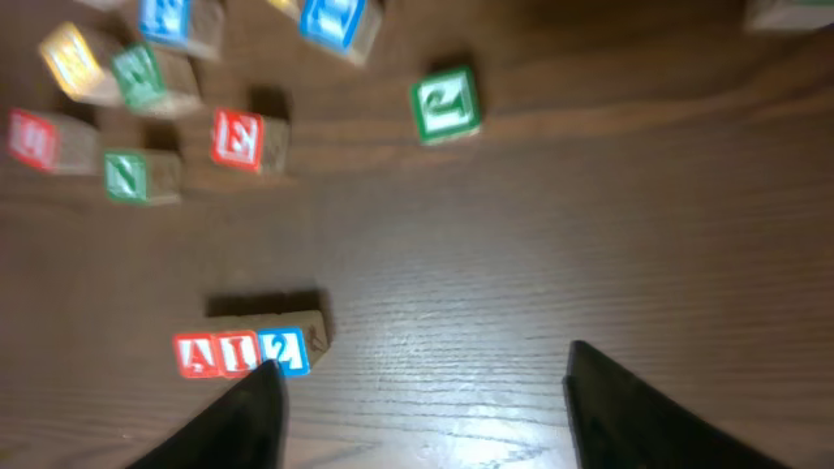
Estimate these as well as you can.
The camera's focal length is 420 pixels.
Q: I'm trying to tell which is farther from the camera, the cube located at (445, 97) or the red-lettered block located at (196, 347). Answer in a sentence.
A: I'd go with the red-lettered block.
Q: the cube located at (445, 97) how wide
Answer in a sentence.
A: I'd put it at 0.031 m.
